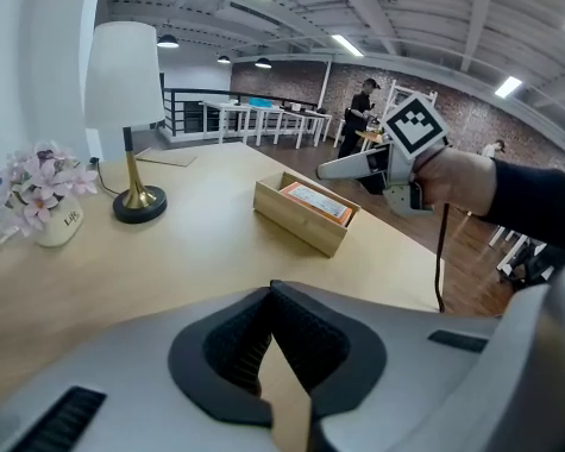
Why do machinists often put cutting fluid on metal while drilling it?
It cools and lubricates the drill bit, so it cuts better and lasts longer.
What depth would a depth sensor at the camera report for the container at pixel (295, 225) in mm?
388
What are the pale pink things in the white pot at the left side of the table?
They are flowers, either real or artificial.
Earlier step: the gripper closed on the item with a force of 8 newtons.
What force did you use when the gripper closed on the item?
8 newtons
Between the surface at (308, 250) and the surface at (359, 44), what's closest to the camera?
surface at (308, 250)
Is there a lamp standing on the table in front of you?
Yes, there is.
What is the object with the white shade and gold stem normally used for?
It is normally used to light up a room or a tabletop.
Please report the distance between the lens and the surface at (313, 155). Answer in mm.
3548
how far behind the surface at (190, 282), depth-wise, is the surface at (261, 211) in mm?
166
